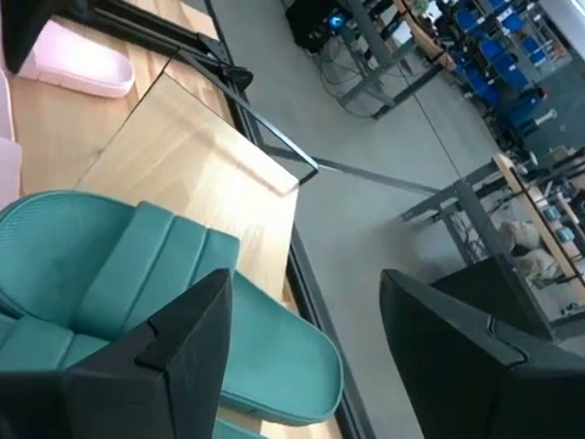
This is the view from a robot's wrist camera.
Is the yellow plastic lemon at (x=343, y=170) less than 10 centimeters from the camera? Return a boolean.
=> I don't see the yellow plastic lemon anywhere in the frame.
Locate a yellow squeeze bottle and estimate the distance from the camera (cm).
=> I don't see any yellow squeeze bottle in this image.
